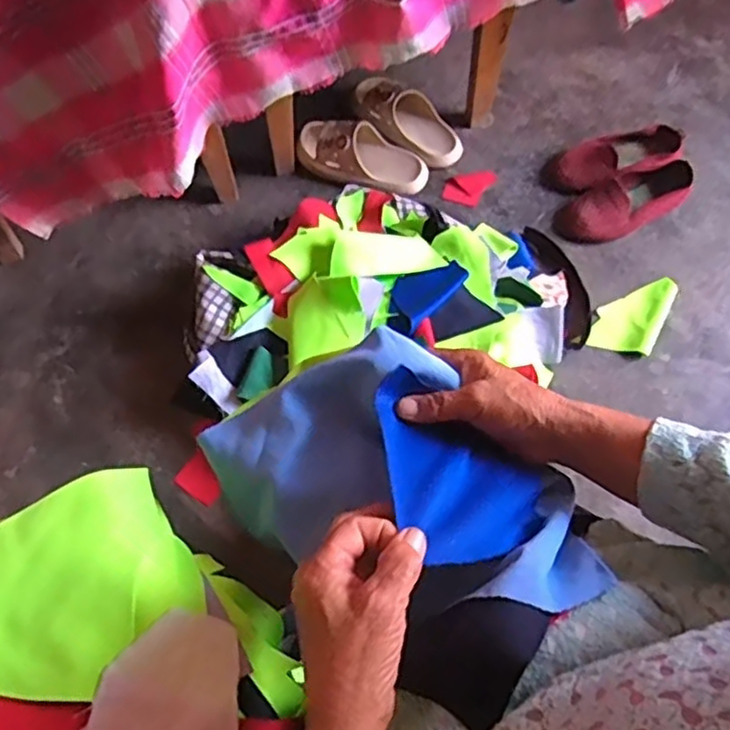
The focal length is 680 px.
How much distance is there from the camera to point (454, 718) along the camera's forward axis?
38.3 cm

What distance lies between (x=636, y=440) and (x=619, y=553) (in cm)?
7.5

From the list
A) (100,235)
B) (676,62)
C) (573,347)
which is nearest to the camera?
(573,347)

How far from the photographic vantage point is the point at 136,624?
436 mm

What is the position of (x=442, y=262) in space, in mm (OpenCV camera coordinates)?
(111, -146, 965)

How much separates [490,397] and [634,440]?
9.5cm

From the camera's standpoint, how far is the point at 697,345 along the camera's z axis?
990mm

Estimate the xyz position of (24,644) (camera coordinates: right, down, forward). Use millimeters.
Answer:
(-213, 174, 426)

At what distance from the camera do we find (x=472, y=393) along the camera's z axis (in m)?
0.454

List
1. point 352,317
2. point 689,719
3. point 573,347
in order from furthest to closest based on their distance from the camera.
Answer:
point 573,347
point 352,317
point 689,719

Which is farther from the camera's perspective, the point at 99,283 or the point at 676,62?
the point at 676,62

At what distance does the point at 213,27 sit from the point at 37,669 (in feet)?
2.091

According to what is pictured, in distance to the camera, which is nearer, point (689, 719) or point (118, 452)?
point (689, 719)

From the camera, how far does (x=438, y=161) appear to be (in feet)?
3.671

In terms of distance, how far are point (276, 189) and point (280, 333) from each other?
309mm

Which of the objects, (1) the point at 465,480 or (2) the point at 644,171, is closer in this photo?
(1) the point at 465,480

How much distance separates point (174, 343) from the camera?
975 mm

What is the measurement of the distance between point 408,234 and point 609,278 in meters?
0.323

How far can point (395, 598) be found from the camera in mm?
345

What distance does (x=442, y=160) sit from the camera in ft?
3.671

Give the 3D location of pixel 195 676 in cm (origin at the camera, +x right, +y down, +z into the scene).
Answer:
(-10.2, 18.7, 40.7)

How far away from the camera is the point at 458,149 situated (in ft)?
3.696

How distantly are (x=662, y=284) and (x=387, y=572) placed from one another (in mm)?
824
